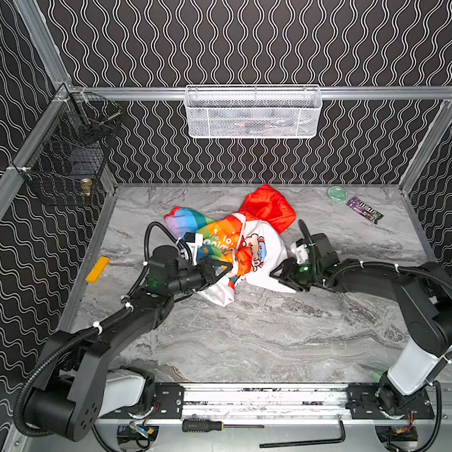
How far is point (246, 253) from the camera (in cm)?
89.7
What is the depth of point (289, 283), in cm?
85.6
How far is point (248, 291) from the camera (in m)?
0.944
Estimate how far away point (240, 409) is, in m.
0.751
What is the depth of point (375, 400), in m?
0.752
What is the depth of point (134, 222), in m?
1.120
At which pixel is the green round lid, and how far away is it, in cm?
(336, 193), 118.7 cm
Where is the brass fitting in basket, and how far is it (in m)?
(86, 184), 0.819 m
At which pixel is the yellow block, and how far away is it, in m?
(99, 267), 0.987 m
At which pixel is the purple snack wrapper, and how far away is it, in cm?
(355, 203), 114.8 cm
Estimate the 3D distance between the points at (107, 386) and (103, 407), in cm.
3.3
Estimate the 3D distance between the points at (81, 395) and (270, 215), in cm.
81.8
